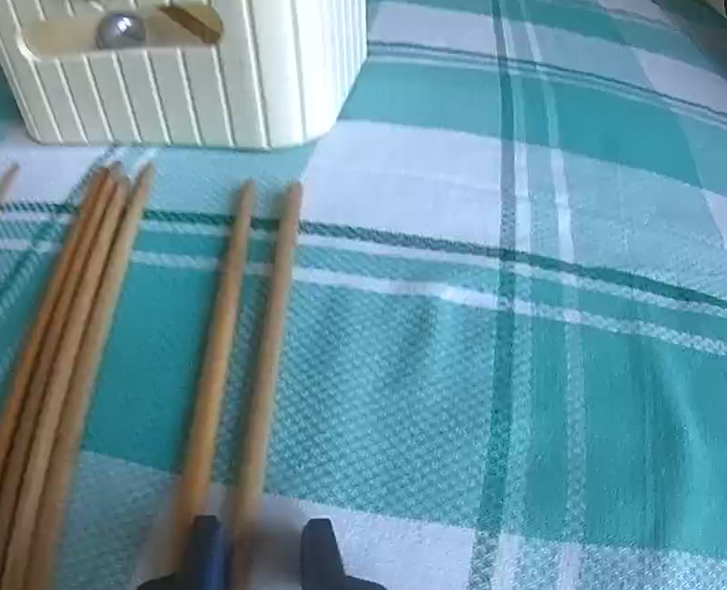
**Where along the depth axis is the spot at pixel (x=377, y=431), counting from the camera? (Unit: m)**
approximately 0.144 meters

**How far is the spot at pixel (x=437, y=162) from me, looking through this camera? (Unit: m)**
approximately 0.227 meters

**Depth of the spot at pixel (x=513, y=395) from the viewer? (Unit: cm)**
approximately 15.3 centimeters

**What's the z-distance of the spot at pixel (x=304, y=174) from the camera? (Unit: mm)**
approximately 220 millimeters

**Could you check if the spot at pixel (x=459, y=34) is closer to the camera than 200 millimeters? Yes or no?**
no

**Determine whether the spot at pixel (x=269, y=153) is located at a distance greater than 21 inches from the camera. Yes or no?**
no

